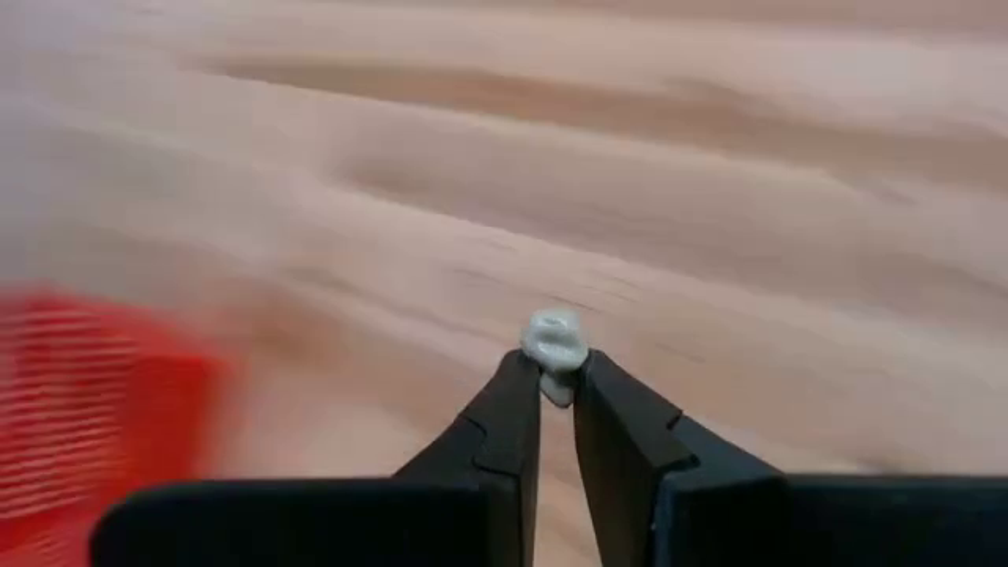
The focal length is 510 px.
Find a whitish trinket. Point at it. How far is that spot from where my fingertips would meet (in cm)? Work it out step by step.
Where the fingertips would meet: pixel (563, 369), depth ≈ 10.9 cm
Whitish trinket: pixel (553, 337), depth ≈ 10.0 cm
Forward = object depth - fingertip depth = 10.0 - 10.9 = -0.9 cm
Right of the fingertips ≈ -0.3 cm
Down from the fingertips ≈ -0.8 cm
Total distance = sqrt(forward^2 + right^2 + down^2) = sqrt((-0.9)^2 + (-0.3)^2 + (-0.8)^2) = 1.2 cm
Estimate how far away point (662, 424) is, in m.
0.070
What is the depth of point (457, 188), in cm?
20.9
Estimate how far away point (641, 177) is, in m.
0.181
